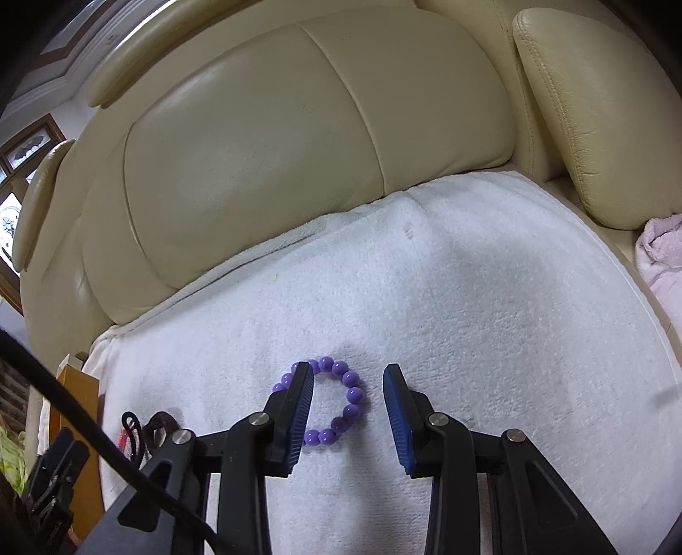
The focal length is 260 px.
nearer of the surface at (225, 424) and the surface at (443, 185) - the surface at (225, 424)
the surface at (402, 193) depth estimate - 9 inches
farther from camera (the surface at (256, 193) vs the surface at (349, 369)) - the surface at (256, 193)
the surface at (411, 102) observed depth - 8 inches
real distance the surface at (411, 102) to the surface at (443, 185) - 4 inches
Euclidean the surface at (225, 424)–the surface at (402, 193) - 10 inches
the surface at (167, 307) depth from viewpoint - 11 inches
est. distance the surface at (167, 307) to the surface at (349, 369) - 10 inches
